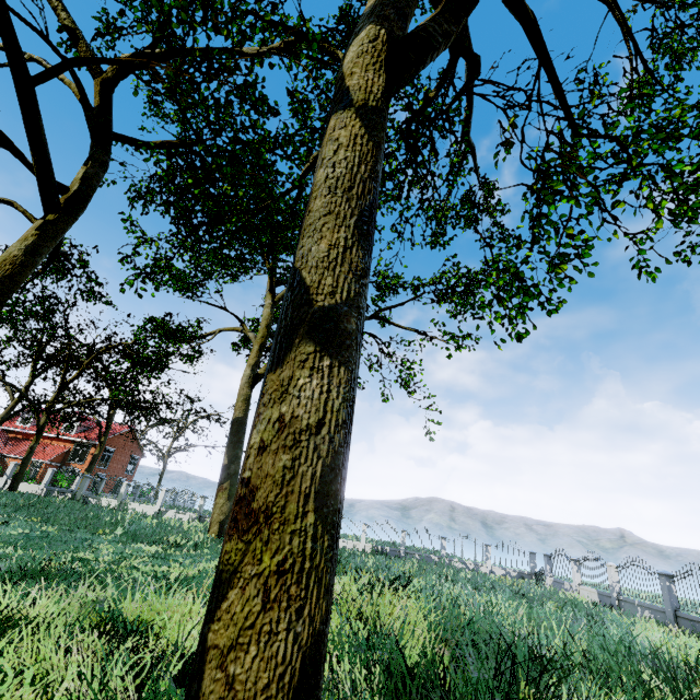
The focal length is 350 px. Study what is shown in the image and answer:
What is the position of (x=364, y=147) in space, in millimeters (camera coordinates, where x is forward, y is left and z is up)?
(3824, -161, 2217)

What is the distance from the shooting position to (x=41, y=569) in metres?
7.62

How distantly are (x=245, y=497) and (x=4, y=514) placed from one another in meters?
19.6

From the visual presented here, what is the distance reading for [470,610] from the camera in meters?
7.96

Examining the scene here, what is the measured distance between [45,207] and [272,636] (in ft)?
36.2

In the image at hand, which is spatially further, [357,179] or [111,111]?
[111,111]

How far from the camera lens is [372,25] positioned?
455cm

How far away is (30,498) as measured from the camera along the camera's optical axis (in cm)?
2097

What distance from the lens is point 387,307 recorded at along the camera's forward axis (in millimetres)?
24141

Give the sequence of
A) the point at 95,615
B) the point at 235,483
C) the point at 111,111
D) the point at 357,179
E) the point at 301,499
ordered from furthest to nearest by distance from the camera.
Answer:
the point at 235,483 > the point at 111,111 > the point at 95,615 > the point at 357,179 > the point at 301,499

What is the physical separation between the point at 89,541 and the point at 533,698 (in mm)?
14762

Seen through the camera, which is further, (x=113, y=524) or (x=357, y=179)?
(x=113, y=524)

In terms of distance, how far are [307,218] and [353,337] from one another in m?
1.34

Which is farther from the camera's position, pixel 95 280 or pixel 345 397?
pixel 95 280

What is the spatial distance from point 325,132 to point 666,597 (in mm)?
21196

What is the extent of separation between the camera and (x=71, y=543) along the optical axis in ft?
39.4

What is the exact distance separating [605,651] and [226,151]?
17462mm

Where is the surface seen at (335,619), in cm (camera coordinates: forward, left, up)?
(623, 26, -480)

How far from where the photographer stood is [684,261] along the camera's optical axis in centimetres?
1583

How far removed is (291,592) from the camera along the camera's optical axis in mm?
2344

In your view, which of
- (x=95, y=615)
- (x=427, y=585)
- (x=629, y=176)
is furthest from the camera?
(x=427, y=585)

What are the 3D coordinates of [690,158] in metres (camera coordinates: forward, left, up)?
(14.40, -14.02, 7.90)

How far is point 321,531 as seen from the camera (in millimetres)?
2545
